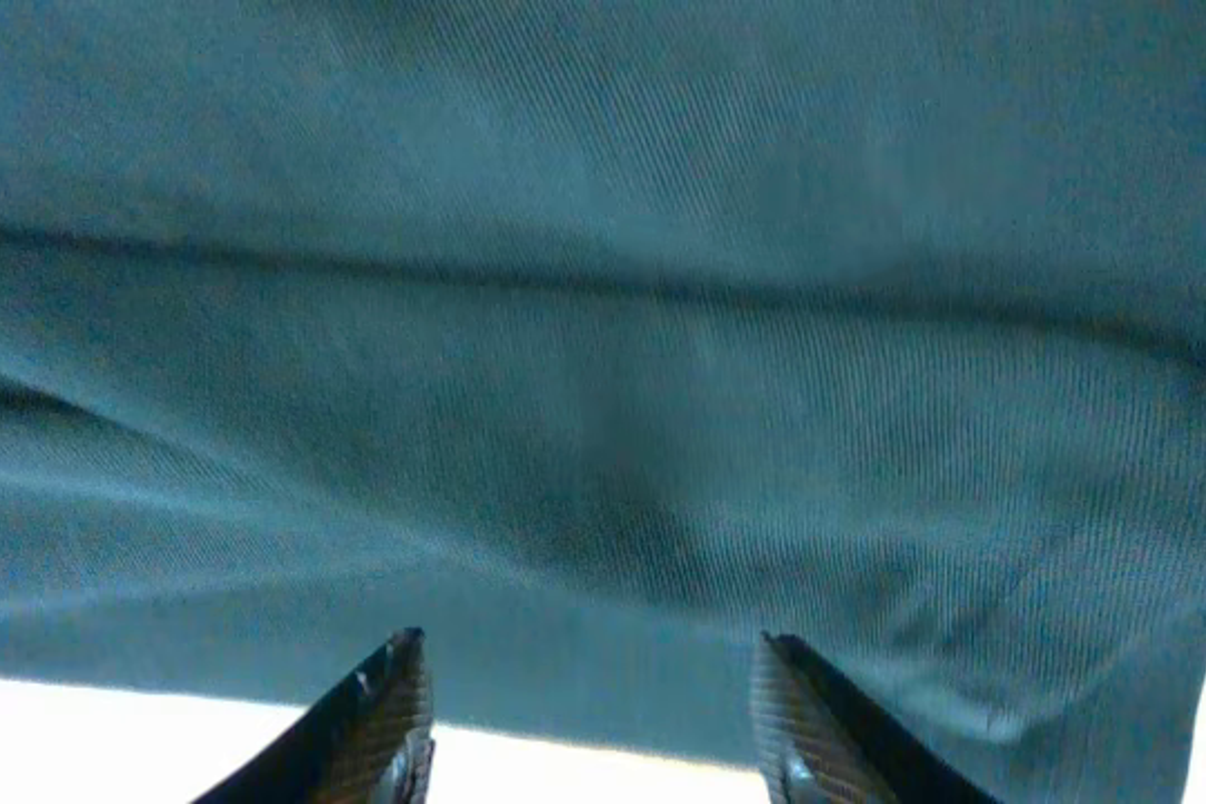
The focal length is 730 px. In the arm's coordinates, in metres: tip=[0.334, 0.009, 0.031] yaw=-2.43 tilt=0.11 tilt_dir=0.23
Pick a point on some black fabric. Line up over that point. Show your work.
Black fabric: pixel (599, 336)
Where the gripper would land: (632, 512)
Error right in the picture ≈ -0.005 m
Error up in the picture ≈ 0.032 m
Picture right, in the arm's axes = (cos(yaw), sin(yaw)) = (cos(-2.43), sin(-2.43)) = (-0.757, -0.653)
Picture up, in the arm's axes = (-sin(yaw), cos(yaw)) = (0.653, -0.757)
Move = error right * picture right + error up * picture up = -0.005 * (-0.757, -0.653) + 0.032 * (0.653, -0.757) = (0.025, -0.021) m
New position = tip + move = (0.334, 0.009) + (0.025, -0.021) = (0.359, -0.012) m
Length of the move = sqrt(0.025^2 + (-0.021)^2) = 0.033 m
Already lined up (within 0.02 m)? 0.033 >= 0.02, so no
